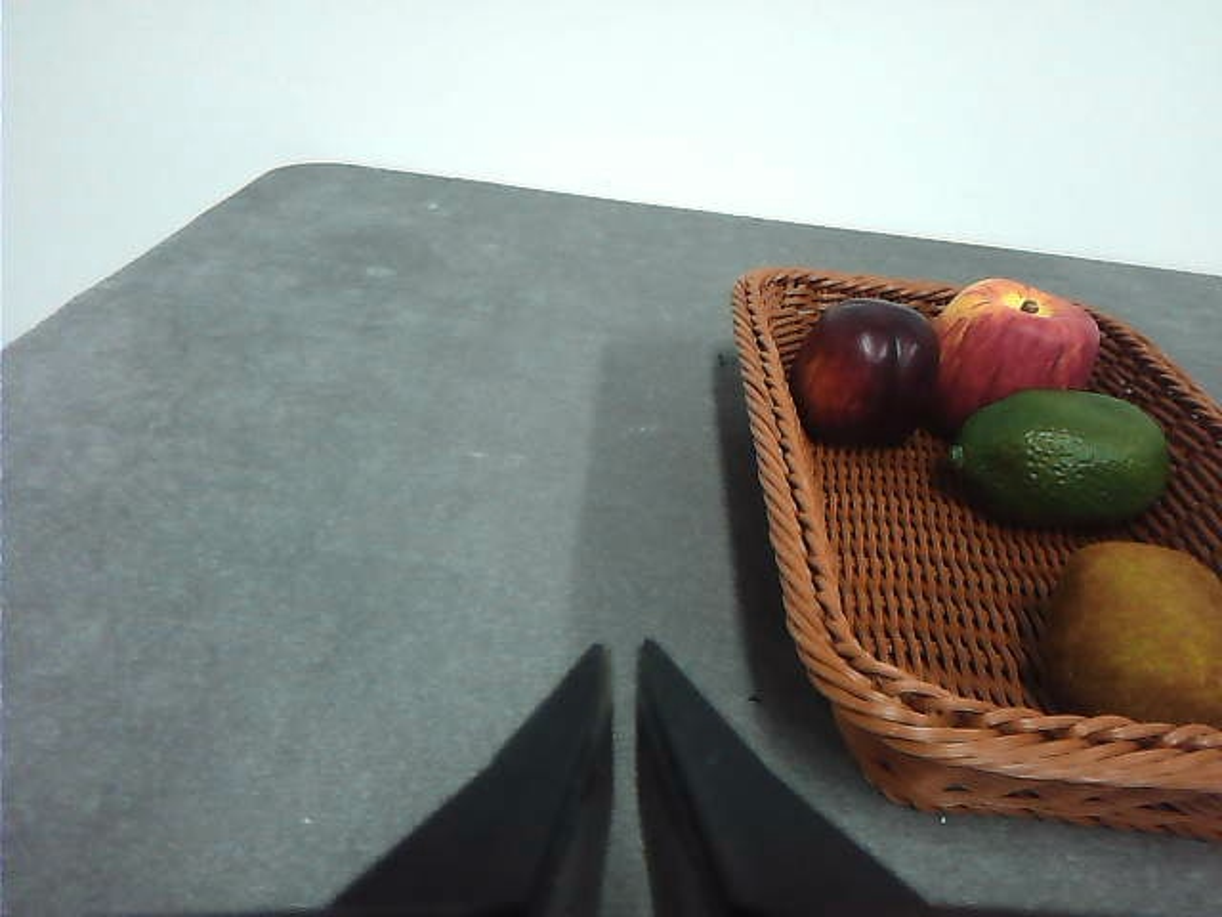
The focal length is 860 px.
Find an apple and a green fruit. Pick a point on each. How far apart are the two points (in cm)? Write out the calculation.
Apple: at (1014, 341), depth ~ 36.6 cm
Green fruit: at (1062, 455), depth ~ 32.7 cm
Difference in the image plane ~ 4.8 cm
Depth difference = 36.6 - 32.7 = 3.9 cm
Straight-line distance = sqrt(difference in the image plane**2 + depth difference**2) = sqrt(4.8**2 + 3.9**2) = 6.2 cm
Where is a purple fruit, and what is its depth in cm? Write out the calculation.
Pixel: (865, 367)
Edges: (864, 298), (864, 444)
Size in the image = 444 - 298 = 146 px
Real size ~ 6.4 cm
Distance = focal length * real size / size in the image = 860 * 6.4 / 146 = 37.7 cm
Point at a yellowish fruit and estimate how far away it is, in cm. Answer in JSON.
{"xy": [1135, 629], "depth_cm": 24.6}
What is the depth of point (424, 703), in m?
0.258
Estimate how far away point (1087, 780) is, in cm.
19.5
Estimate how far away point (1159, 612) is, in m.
0.248
